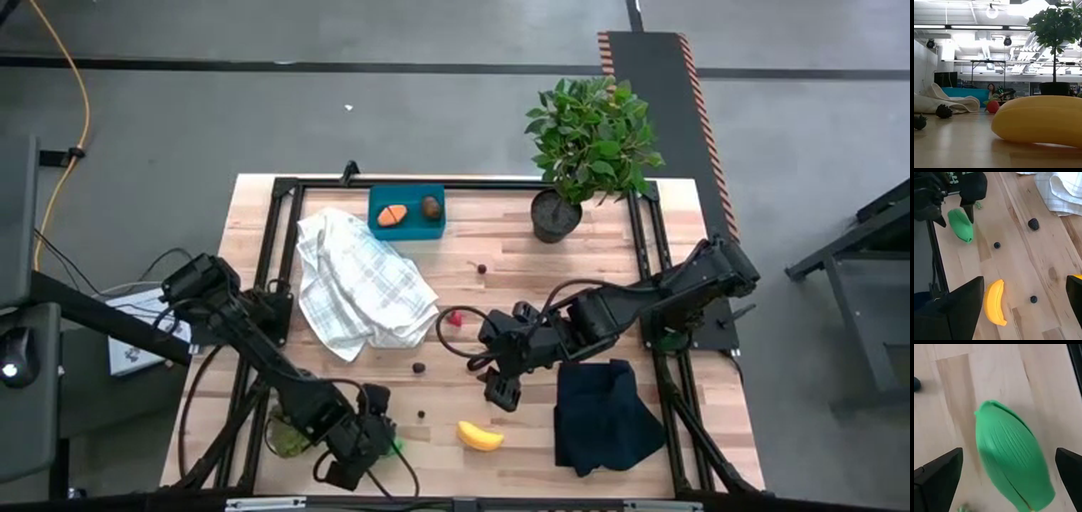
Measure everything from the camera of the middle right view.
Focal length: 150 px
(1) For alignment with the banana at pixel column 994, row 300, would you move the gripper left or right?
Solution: Relative to the gripper, the banana at pixel column 994, row 300 is on the left.
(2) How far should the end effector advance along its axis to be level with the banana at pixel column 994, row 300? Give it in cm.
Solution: Moving straight along its axis, the tool tip reaches the level of the banana at pixel column 994, row 300 after 16.6cm.
